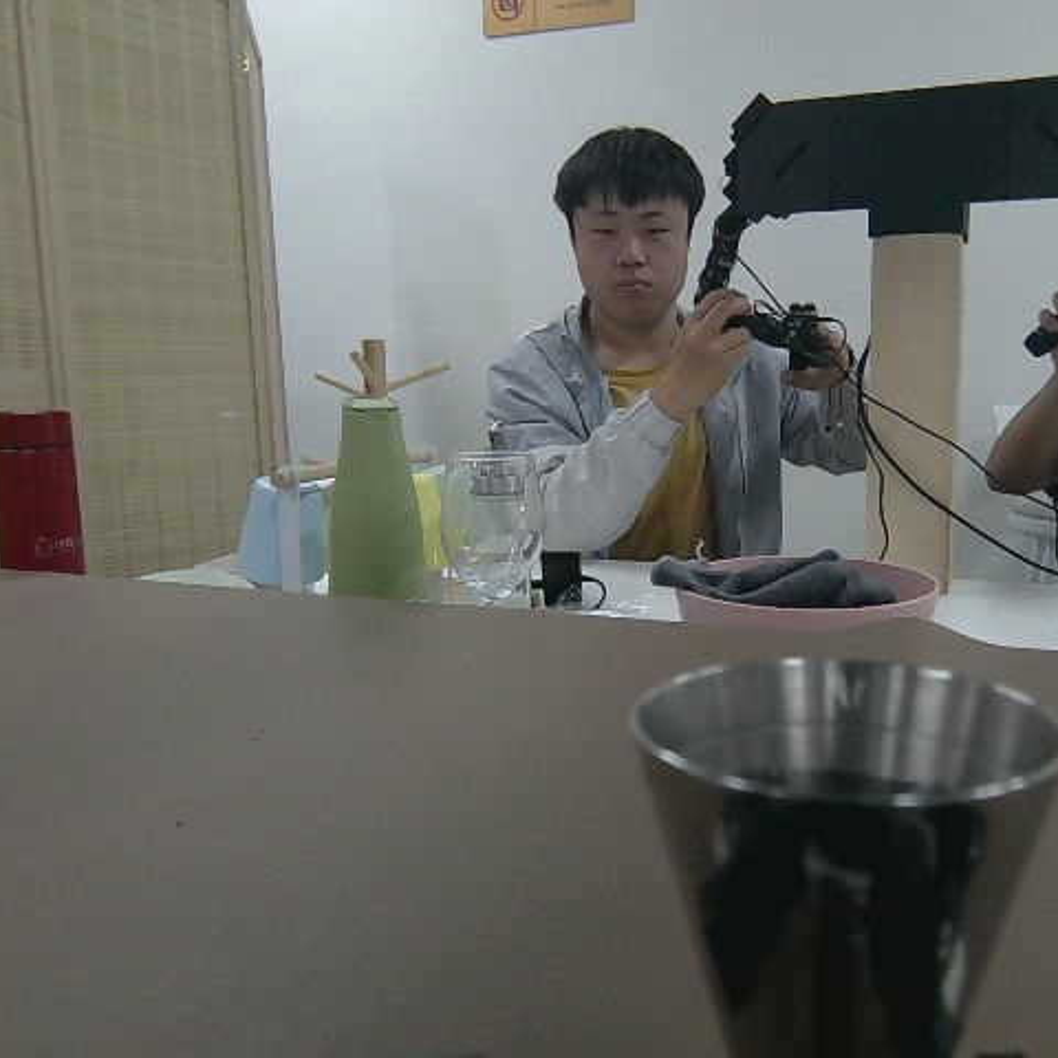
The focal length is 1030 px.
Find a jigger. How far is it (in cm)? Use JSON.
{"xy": [851, 805], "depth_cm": 9.0}
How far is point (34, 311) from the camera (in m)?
1.575
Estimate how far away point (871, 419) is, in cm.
114.7
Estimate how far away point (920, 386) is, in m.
1.131
